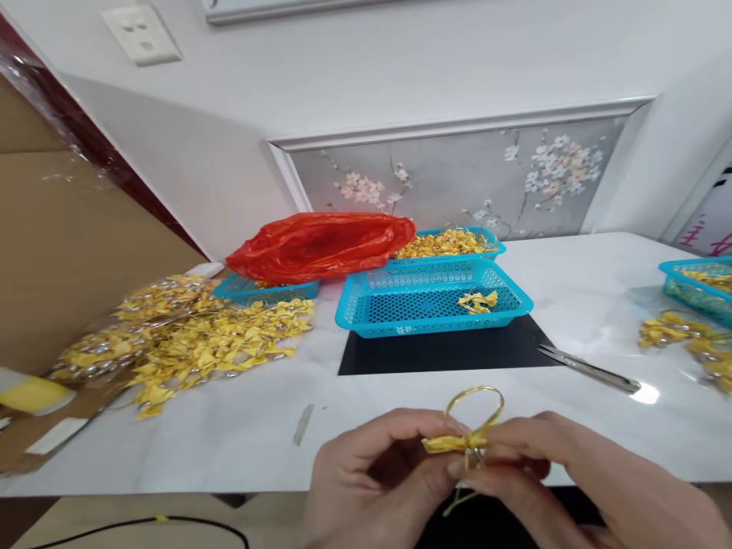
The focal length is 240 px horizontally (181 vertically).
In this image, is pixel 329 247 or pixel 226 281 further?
pixel 329 247

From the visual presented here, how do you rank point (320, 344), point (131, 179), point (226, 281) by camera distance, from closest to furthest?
point (320, 344) < point (226, 281) < point (131, 179)

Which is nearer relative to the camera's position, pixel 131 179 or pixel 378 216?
pixel 378 216

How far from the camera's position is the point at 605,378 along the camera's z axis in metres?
0.242

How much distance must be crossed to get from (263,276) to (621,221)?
0.914 meters

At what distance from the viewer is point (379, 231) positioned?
1.766 feet

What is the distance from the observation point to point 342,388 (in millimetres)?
311

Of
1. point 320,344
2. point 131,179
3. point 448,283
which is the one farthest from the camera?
point 131,179

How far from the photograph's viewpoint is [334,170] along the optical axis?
574 mm

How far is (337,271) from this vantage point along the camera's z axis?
46.4 centimetres

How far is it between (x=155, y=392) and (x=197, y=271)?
0.456 meters

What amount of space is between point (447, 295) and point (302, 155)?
51.4 cm

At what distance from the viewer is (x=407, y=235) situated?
0.478 metres

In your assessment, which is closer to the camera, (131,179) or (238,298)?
(238,298)

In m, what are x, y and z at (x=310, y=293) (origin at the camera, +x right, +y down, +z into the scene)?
(-0.110, 0.052, 0.516)

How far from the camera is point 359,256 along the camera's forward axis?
0.471 meters

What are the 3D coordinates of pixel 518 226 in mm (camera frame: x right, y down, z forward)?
(415, -174, 616)

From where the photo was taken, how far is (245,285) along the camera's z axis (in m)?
0.599

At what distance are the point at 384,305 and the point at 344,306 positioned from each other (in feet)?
0.322

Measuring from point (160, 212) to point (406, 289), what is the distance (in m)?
0.682

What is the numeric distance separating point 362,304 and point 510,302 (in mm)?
257

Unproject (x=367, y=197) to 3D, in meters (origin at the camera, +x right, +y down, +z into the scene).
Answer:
(0.007, -0.254, 0.607)

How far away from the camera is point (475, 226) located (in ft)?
2.023
